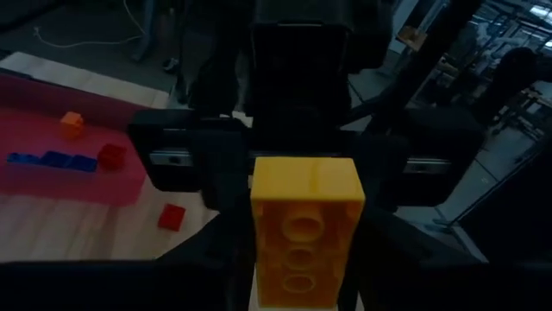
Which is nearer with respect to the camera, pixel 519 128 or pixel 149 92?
pixel 149 92

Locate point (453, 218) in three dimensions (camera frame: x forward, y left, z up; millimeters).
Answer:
(2509, -1589, -543)

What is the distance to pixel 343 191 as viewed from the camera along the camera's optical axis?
0.256 feet

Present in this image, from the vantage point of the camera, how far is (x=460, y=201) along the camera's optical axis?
280.0 cm

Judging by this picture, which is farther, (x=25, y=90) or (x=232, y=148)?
(x=25, y=90)

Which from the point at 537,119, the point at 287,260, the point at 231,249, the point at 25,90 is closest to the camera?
the point at 231,249

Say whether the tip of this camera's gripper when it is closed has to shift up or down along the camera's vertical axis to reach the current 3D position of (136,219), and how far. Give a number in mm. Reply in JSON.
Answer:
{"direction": "down", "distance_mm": 72}

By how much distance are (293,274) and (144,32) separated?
2.959 m

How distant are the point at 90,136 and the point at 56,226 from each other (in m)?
0.190

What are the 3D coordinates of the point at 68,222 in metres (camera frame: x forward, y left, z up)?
(0.371, 0.281, -0.086)

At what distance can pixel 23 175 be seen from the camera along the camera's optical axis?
1.176 feet

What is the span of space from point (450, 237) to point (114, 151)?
2548mm

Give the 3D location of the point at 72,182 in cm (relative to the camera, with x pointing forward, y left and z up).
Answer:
(37.6, 27.9, -3.3)

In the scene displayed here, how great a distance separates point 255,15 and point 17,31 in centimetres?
286.9

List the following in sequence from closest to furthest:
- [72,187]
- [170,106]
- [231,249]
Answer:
[231,249]
[72,187]
[170,106]

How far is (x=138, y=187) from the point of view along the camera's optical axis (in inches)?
15.98

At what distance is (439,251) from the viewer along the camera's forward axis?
0.062 metres

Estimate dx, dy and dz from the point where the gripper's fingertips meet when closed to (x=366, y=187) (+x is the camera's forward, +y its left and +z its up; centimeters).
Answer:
(2.0, -3.1, 0.6)

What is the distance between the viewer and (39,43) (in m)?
2.059

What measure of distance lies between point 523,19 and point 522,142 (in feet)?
5.776

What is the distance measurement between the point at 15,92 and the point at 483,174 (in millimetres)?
4387

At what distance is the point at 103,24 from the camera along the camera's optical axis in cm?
267.7

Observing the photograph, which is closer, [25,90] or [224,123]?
[224,123]

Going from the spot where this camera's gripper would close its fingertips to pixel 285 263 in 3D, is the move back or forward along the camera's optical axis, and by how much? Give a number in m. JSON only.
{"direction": "back", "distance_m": 0.018}

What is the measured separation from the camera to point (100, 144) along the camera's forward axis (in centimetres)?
48.7

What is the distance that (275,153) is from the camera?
15.3 centimetres

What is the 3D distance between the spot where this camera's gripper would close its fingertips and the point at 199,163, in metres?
0.060
